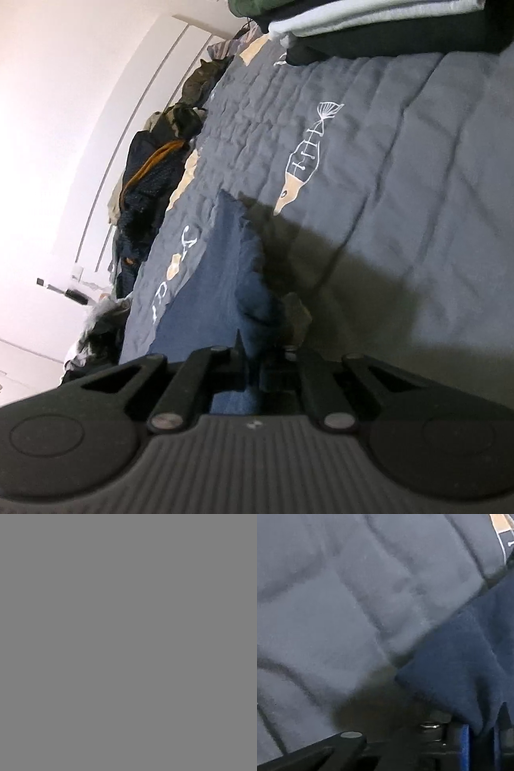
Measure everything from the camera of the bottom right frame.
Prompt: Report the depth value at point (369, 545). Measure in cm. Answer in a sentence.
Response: Relative to the camera, point (369, 545) sits at a depth of 19.6 centimeters.

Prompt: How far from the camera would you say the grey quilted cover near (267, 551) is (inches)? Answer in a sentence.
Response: The range from the camera to the grey quilted cover near (267, 551) is 6.2 inches.

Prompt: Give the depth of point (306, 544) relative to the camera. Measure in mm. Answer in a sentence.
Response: In camera coordinates, point (306, 544) has a depth of 171 millimeters.

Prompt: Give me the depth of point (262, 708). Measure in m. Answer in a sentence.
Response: The depth of point (262, 708) is 0.146 meters.

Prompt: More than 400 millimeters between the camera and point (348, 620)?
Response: no

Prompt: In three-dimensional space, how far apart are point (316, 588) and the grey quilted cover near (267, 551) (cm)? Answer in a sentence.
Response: The 3D distance between point (316, 588) and the grey quilted cover near (267, 551) comes to 2.9 centimeters.

